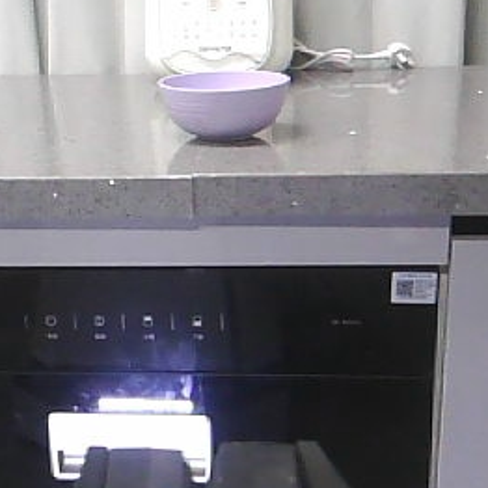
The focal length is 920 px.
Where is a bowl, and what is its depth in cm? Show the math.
Position in the image: (224, 107)
Opposite edges: (169, 108), (282, 104)
Apparent size = sqrt((282 - 169)^2 + (108 - 104)^2) = 113 px
Real size ≈ 11.3 cm
Distance from the camera = focal length * real size / apparent size = 920 * 11.3 / 113 = 92.0 cm
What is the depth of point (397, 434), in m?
0.90
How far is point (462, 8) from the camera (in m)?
1.37
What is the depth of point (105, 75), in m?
1.41
